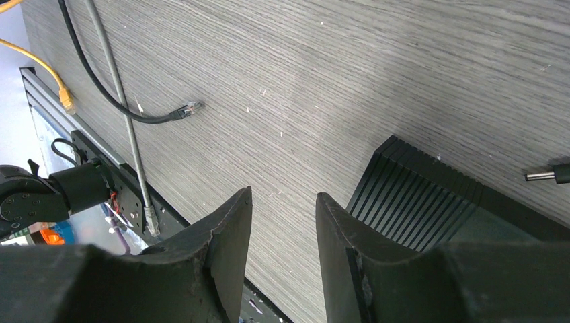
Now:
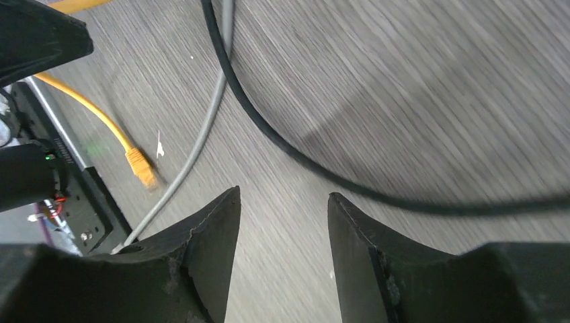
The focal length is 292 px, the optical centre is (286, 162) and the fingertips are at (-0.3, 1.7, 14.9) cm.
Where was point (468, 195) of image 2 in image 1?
out of view
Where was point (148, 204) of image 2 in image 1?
[155, 160]
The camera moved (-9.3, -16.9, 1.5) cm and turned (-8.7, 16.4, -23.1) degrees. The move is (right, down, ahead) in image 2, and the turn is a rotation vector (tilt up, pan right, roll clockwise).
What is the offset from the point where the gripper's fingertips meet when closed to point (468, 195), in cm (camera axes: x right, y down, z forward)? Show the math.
Match in image 1: out of view, so can't triangulate
Depth ≈ 14.0 cm
Right of the camera = (x − centre x) × depth / focal length = (468 − 286) × 14.0 / 292 = 8.7 cm
Down from the camera = (y − centre y) × depth / focal length = (195 − 162) × 14.0 / 292 = 1.6 cm
From the fingertips = (right, down, depth) − fingertips = (8.7, 1.6, 14.0) − (-0.3, 1.7, 14.9) = (9.0, -0.1, -0.9) cm
Between the fingers? no
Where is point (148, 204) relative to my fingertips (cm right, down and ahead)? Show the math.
Match in image 1: (155, 160)
Lens distortion: small
Corrected for the turn = (155, 160) rotated by (8.7, -16.4, 23.1) degrees = (57, 28)
Disparity in y = 28 − 204 = -176 px
Pixels from centre = 28 − 162 = -134 px
Depth = (focal length × move down − pixels from centre × move ahead) / disparity = (292 × (-16.9) − (-134) × 1.5) / (-176) = (-4934.8 − (-201)) / (-176) = -4733.8 / (-176) = 26.9 cm
Right of the camera ≈ -12.9 cm
Down from the camera ≈ 3.9 cm
From the fingertips = (right, down, depth) − fingertips = (-12.9, 3.9, 26.9) − (-0.3, 1.7, 14.9) = (-12.6, 2.2, 12.0) cm
Between the fingers? no
